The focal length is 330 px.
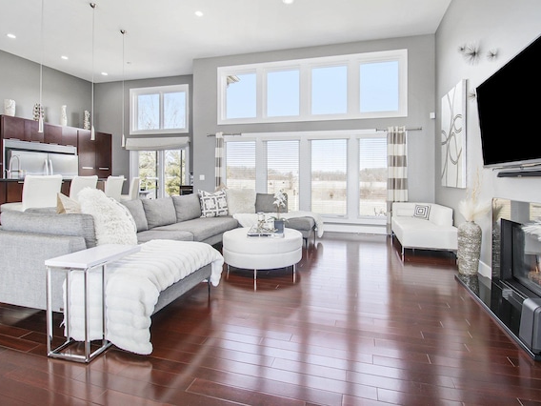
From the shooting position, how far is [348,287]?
3.30 metres

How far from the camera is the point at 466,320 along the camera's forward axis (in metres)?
2.52

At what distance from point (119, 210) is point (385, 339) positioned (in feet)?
7.86

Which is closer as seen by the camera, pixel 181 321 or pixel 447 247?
pixel 181 321

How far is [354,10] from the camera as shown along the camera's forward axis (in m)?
5.28

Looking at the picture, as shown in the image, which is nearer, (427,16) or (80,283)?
(80,283)

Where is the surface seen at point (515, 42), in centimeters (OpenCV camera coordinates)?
(222, -145, 295)

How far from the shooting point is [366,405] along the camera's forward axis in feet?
5.12

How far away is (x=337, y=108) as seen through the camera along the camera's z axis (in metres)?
6.72

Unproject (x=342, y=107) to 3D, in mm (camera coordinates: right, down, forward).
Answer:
(1460, -1942, 6683)

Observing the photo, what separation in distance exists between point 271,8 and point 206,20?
121 centimetres

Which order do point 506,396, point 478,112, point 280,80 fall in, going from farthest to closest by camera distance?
point 280,80 > point 478,112 > point 506,396

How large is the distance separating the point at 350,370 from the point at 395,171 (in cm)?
500

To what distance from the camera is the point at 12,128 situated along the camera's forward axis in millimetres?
6642

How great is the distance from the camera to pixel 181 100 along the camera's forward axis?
28.2ft

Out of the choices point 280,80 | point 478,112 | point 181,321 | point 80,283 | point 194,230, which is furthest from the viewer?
point 280,80

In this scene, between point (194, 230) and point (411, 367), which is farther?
point (194, 230)

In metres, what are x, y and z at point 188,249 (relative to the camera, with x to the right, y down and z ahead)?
(-0.68, 0.38, 2.73)

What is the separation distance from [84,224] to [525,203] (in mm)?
3438

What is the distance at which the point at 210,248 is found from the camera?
118 inches

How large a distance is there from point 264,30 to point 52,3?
3.36 metres

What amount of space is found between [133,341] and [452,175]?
468 centimetres

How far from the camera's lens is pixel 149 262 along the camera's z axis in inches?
90.6
